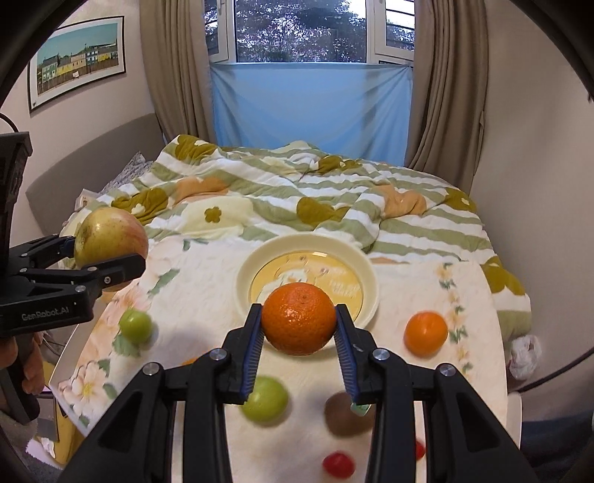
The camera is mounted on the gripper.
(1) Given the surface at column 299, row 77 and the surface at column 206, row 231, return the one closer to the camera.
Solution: It's the surface at column 206, row 231.
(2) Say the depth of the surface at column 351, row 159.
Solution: 1.172 m.
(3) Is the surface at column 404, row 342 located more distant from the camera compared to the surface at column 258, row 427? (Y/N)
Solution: Y
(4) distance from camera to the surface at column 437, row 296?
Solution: Close to 0.313 m.
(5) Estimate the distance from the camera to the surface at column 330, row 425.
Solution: 0.177 m from the camera.
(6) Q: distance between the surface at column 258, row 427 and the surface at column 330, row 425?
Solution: About 0.081 m.
